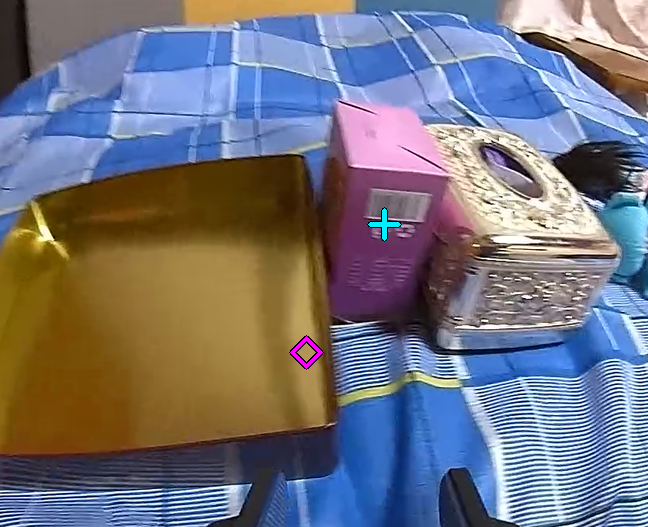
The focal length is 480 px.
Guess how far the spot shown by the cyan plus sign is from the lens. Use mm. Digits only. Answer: 280
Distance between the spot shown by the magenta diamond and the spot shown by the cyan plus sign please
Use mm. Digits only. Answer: 105
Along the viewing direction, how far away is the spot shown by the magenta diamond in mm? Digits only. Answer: 322
